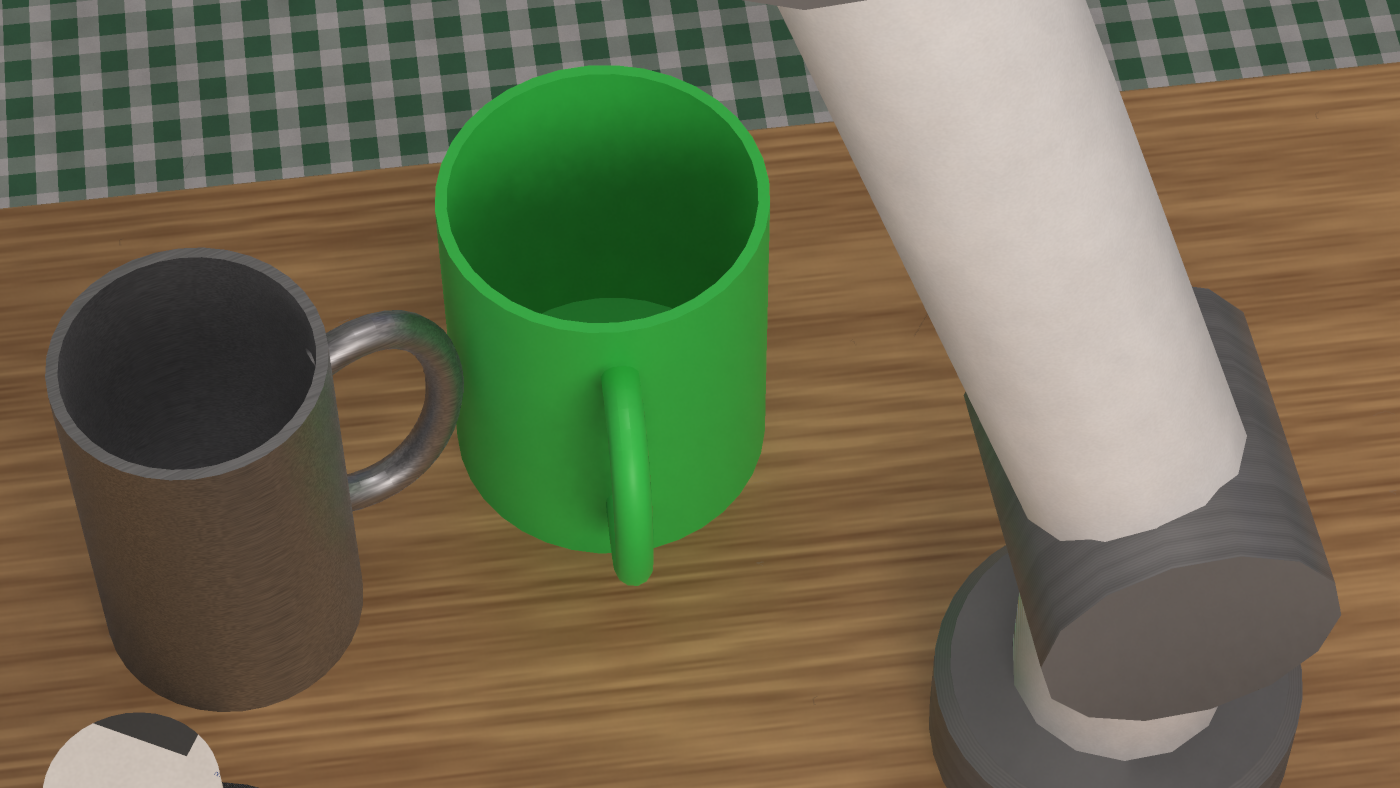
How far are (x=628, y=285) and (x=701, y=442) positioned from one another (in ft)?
0.273

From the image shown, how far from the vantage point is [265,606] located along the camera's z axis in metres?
0.959

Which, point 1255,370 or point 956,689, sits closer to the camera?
point 1255,370

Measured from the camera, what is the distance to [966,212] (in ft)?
2.438

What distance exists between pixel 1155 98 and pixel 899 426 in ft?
0.461

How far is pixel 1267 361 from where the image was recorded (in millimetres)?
1060

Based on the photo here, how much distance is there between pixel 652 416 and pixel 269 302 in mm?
103

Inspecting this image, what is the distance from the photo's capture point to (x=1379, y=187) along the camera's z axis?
109.4cm

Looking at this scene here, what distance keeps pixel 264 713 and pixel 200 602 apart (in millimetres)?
57

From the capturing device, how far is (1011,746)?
3.122 feet

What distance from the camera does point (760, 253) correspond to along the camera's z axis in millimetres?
959

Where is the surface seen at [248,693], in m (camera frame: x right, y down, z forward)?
(-0.119, 0.079, 0.991)

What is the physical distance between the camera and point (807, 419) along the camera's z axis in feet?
3.443

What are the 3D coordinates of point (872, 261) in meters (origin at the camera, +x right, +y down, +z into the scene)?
(0.049, -0.038, 1.080)

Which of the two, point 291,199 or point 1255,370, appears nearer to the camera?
point 1255,370

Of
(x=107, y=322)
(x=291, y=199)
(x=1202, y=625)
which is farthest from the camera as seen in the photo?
(x=291, y=199)

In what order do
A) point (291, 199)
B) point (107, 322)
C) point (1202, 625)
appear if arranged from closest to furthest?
point (1202, 625) → point (107, 322) → point (291, 199)

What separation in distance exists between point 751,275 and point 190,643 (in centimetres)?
17.2

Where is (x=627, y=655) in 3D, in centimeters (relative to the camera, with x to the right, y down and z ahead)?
(-1.9, 7.0, 100.7)

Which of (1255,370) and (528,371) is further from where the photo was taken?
(528,371)

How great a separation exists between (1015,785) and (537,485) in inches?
6.08

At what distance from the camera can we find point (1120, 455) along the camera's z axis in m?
0.827

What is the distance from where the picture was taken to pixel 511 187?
101.0cm
